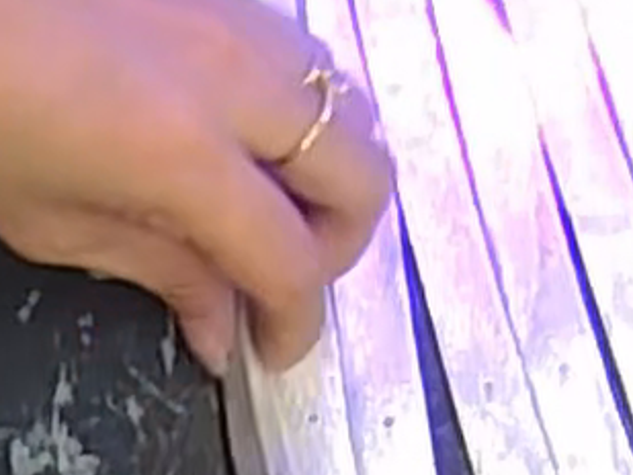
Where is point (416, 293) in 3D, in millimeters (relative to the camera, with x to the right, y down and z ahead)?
(25, 14, 343)

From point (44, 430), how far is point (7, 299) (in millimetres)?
34

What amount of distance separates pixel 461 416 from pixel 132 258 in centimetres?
8.8

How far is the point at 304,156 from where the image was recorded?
0.949 feet

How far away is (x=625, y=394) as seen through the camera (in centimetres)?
32.9

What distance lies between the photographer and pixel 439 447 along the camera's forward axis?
33.0 cm

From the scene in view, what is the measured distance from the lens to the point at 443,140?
13.85 inches

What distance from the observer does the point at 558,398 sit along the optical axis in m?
0.330

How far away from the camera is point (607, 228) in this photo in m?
0.343

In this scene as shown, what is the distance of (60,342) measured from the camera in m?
0.344

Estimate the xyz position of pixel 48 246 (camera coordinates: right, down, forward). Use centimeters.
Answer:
(-5.6, 0.2, 29.5)

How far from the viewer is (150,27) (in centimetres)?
27.6

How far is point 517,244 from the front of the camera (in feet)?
1.127

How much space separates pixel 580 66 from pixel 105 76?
0.458 feet

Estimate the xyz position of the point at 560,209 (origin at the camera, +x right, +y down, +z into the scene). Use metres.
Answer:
(0.061, -0.007, 0.345)
